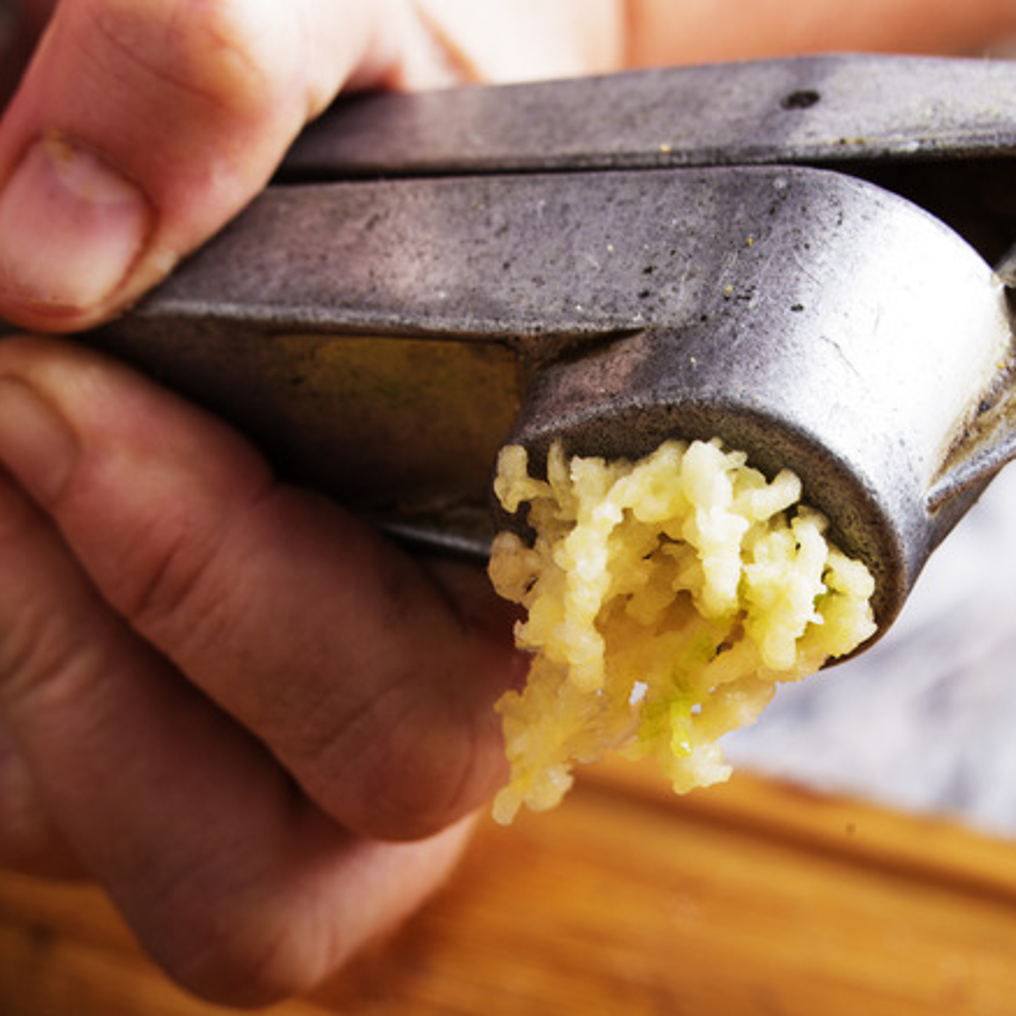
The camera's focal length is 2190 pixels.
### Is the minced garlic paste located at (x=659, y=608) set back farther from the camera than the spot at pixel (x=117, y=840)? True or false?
false

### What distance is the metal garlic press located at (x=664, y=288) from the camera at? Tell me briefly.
Maybe 17.5 centimeters.

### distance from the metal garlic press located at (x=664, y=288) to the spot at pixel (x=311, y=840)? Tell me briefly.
approx 8.3 centimeters

